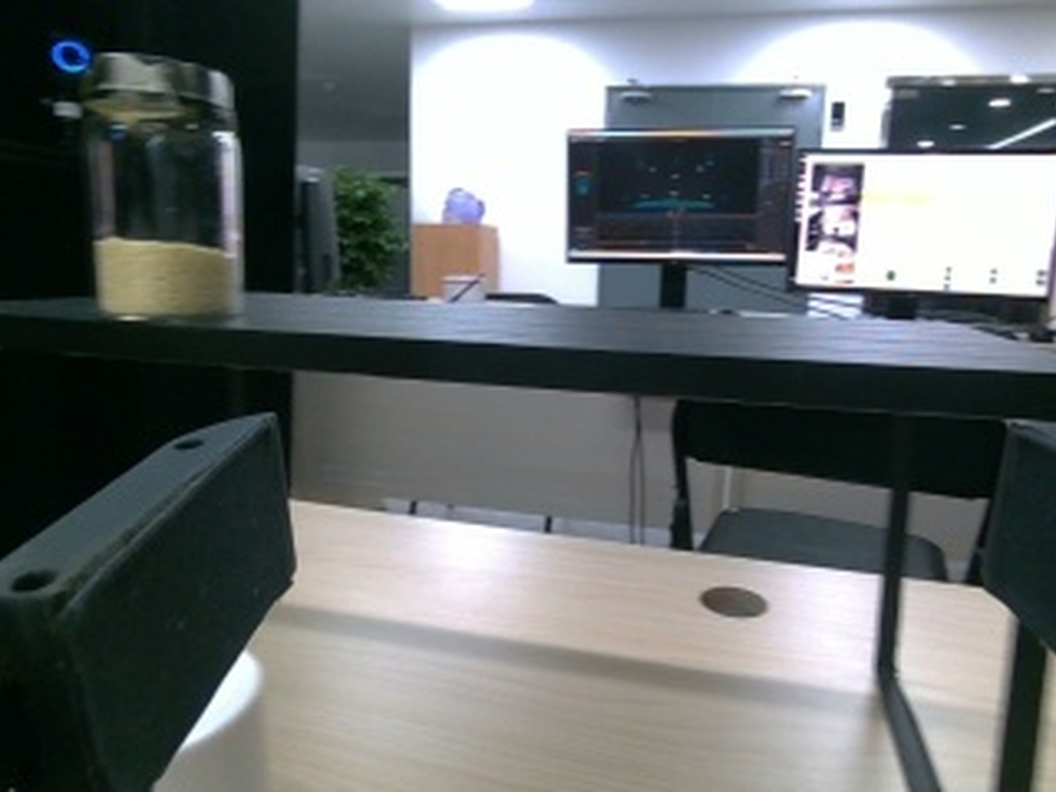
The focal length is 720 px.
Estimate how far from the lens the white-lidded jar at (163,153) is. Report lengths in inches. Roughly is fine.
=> 11 in
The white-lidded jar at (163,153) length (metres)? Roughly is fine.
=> 0.10 m
